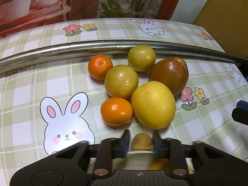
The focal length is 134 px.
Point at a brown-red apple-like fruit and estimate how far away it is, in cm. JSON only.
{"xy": [169, 75], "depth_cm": 17.7}
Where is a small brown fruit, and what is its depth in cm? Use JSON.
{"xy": [141, 142], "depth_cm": 14.2}
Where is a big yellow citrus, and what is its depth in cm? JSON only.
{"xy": [153, 104], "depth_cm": 15.2}
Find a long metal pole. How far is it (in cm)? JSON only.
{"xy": [107, 47], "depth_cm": 20.4}
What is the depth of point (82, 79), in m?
0.19
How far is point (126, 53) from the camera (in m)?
0.24
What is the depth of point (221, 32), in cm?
44.6
